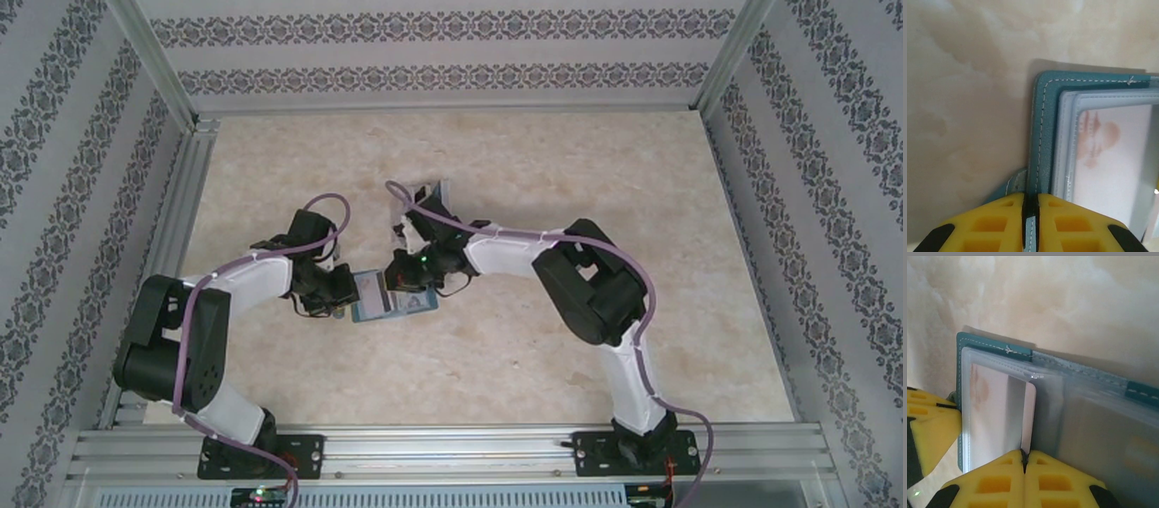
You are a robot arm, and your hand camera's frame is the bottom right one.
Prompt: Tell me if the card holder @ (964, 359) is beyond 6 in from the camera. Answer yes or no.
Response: no

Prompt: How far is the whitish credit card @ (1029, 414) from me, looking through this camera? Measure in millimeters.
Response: The depth is 88 mm.

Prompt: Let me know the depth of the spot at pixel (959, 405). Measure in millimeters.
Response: Around 135 mm.

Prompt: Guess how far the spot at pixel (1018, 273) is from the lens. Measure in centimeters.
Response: I'd say 9.1 cm.

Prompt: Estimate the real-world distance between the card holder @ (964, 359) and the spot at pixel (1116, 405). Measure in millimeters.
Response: Straight line: 87 mm.

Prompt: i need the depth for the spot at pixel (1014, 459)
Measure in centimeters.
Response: Roughly 8.0 cm from the viewpoint.

